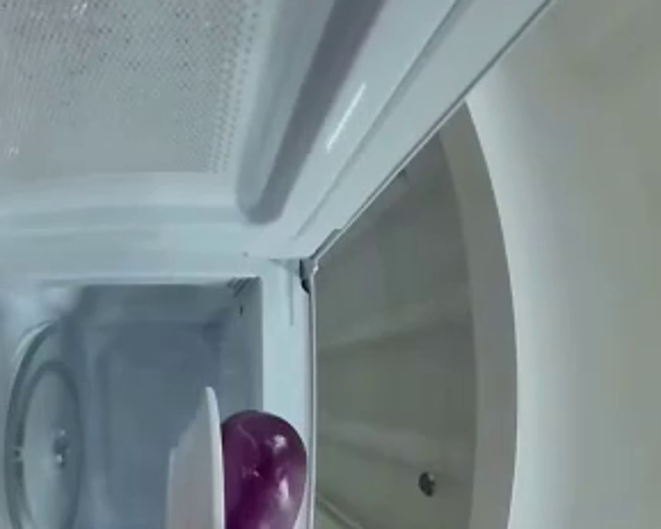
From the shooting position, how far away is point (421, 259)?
3.408 m

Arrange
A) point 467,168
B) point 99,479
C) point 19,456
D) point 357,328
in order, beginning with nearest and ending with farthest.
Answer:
point 19,456 → point 99,479 → point 467,168 → point 357,328

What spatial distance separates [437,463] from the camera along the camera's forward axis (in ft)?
8.900

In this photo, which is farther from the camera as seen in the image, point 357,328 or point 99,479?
point 357,328

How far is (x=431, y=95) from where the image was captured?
0.367ft

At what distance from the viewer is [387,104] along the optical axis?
11.4 cm

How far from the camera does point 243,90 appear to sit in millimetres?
108

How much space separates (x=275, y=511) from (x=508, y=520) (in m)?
1.529

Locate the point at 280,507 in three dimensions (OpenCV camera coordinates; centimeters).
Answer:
(-1.3, 8.8, 10.6)

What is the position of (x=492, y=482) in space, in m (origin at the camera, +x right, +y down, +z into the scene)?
(0.716, 0.797, 1.248)

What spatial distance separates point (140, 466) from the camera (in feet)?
1.108

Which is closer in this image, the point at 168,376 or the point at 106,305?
the point at 106,305

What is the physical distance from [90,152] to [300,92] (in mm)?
77

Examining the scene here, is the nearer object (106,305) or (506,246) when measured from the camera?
(106,305)

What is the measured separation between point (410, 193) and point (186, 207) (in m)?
3.603

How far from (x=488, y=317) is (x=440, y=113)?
1485mm

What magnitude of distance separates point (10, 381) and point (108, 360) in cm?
23.0

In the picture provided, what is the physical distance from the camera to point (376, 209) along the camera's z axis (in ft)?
13.309

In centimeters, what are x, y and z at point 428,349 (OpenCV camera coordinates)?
(89.6, 71.0, 316.4)

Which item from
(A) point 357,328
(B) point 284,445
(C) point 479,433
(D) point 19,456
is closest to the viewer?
(B) point 284,445

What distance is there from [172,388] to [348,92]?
403mm

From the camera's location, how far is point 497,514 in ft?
3.868

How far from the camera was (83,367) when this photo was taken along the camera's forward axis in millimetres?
323
